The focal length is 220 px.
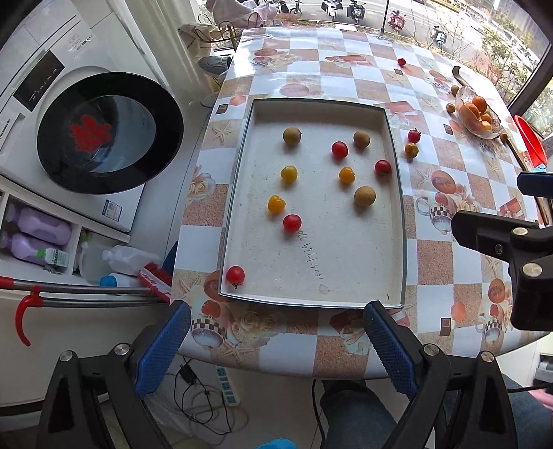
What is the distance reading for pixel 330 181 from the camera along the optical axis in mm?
294

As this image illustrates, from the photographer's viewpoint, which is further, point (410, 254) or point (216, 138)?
point (216, 138)

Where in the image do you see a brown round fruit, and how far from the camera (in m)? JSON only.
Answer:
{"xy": [291, 135], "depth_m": 0.298}

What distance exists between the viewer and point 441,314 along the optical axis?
0.740 feet

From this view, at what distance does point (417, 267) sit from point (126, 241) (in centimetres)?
111.8

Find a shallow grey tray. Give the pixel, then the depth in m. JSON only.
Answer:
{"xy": [391, 267], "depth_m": 0.255}

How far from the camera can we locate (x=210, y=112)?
1134 mm

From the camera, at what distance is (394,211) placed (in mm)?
265

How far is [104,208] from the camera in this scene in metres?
0.711

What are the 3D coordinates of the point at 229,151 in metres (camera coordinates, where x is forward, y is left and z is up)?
(0.330, 0.072, 0.114)

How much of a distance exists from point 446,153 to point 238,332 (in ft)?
1.423

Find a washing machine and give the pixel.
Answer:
(52, 82)

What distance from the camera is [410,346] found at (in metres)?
0.066

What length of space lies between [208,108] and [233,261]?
117.8 centimetres

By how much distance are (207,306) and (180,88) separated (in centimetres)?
123.1

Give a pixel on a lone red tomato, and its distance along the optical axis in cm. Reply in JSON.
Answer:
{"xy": [235, 275], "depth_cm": 25.5}

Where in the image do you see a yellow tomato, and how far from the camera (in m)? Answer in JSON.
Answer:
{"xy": [288, 173], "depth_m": 0.284}

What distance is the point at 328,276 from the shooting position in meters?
0.259

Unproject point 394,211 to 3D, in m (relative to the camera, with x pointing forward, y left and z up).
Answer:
(0.267, -0.155, 0.019)

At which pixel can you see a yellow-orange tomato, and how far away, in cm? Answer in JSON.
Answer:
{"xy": [276, 204], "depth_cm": 27.6}

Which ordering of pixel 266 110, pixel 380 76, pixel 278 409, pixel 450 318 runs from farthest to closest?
pixel 278 409
pixel 380 76
pixel 266 110
pixel 450 318

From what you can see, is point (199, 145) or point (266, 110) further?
point (199, 145)

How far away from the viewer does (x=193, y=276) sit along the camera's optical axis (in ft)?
0.913
